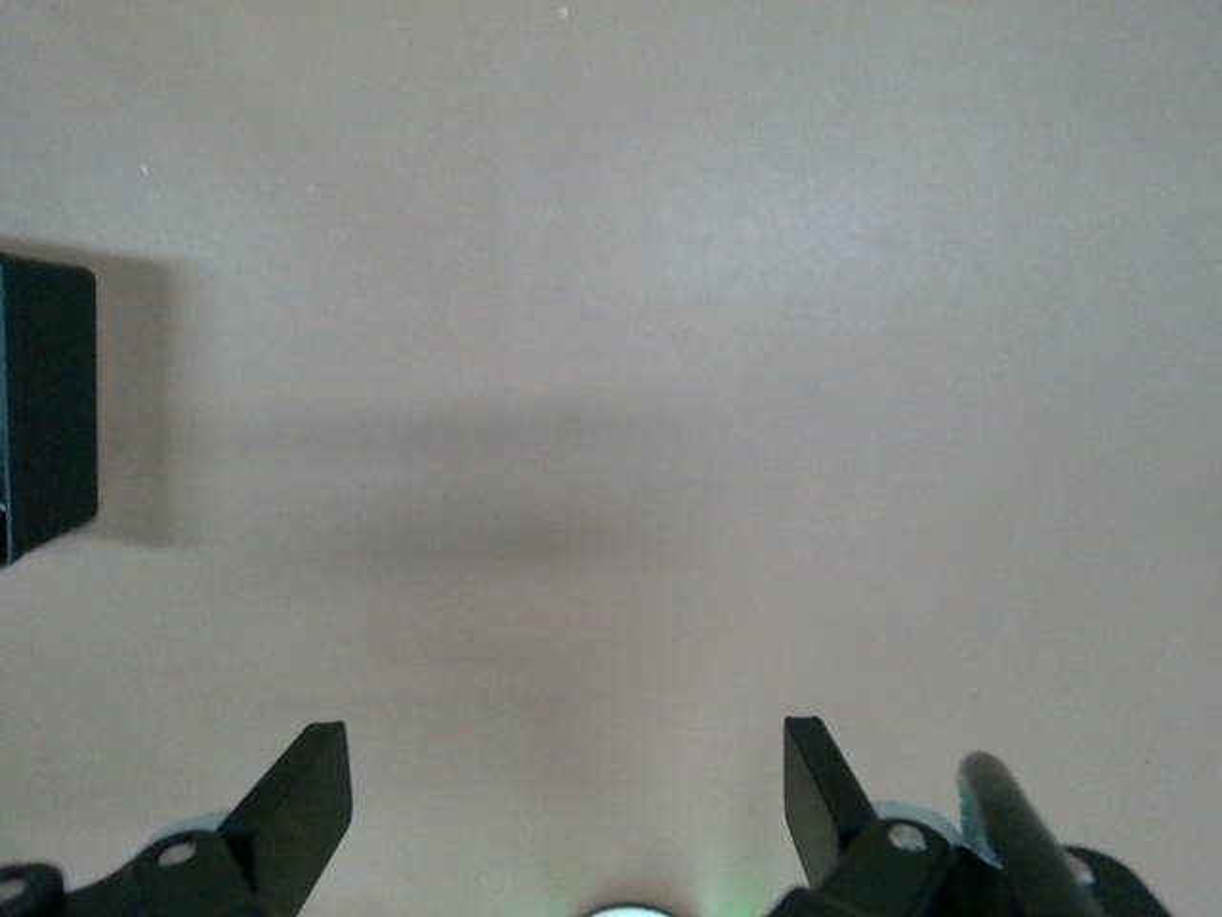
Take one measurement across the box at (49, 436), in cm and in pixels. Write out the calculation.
Physical size ≈ 22.3 cm
Opposite edges: (49, 262), (49, 541)
Size in the image = 541 - 262 = 279 px
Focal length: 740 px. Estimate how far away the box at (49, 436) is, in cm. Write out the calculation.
Distance from the camera = focal length · physical size / size in the image = 740 · 22.3 / 279 = 59.1 cm
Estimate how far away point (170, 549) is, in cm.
66.5
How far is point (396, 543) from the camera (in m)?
0.650
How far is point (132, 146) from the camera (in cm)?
59.6
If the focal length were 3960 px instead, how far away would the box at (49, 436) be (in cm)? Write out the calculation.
Distance from the camera = focal length · physical size / size in the image = 3960 · 22.3 / 279 = 316.5 cm
